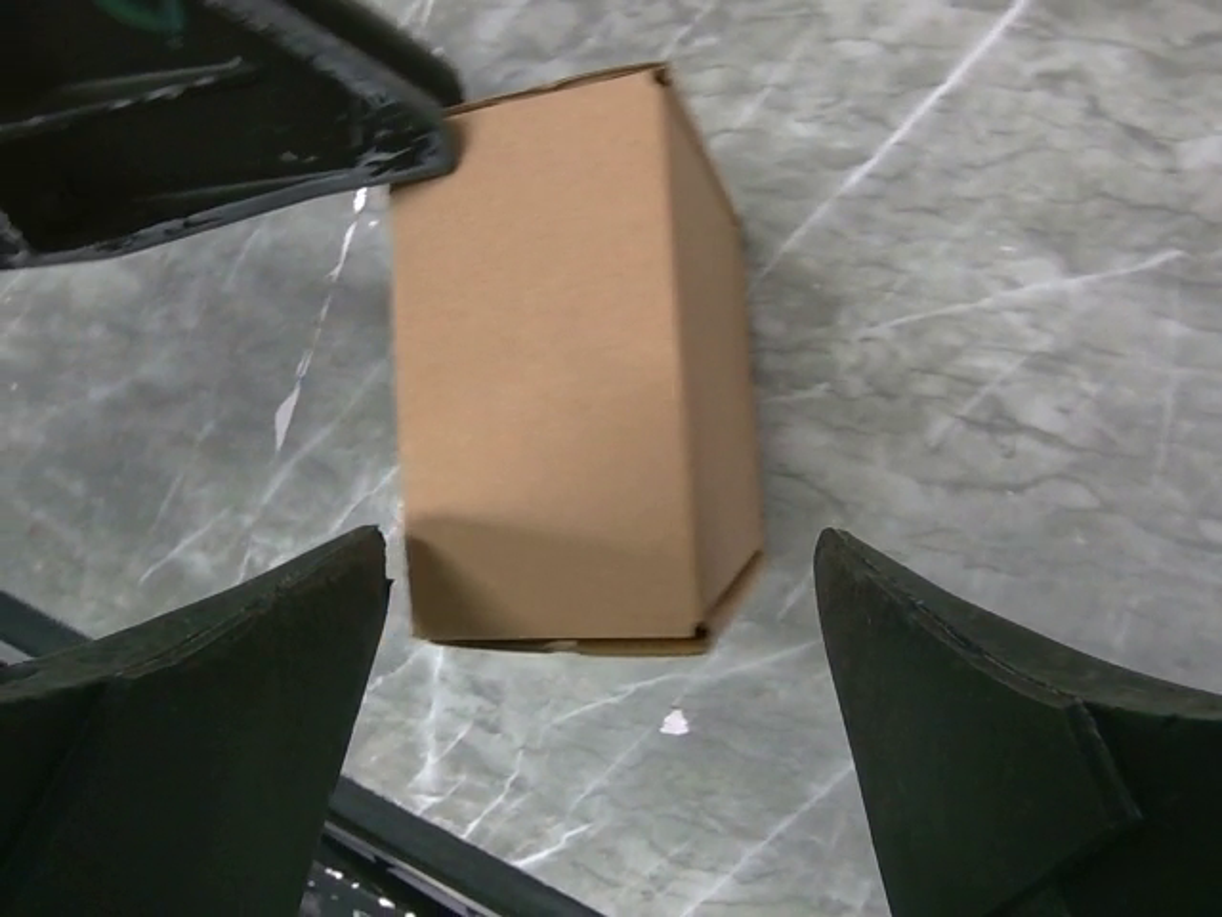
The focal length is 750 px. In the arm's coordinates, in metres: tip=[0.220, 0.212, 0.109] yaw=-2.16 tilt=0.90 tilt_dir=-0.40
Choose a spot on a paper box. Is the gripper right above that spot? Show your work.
Paper box: pixel (554, 363)
Spot straight below the gripper: (598, 547)
Error right in the picture ≈ -0.007 m
Error up in the picture ≈ 0.036 m
Picture right, in the arm's axes = (cos(yaw), sin(yaw)) = (cos(-2.16), sin(-2.16)) = (-0.556, -0.831)
Picture up, in the arm's axes = (-sin(yaw), cos(yaw)) = (0.831, -0.556)
Move = error right · picture right + error up · picture up = -0.007 · (-0.556, -0.831) + 0.036 · (0.831, -0.556) = (0.034, -0.014) m
New position = tip + move = (0.220, 0.212) + (0.034, -0.014) = (0.254, 0.198) m
Length of the move = √(0.034² + (-0.014)²) = 0.037 m
Lined up (within 0.02 m)? 0.037 ≥ 0.02, so no
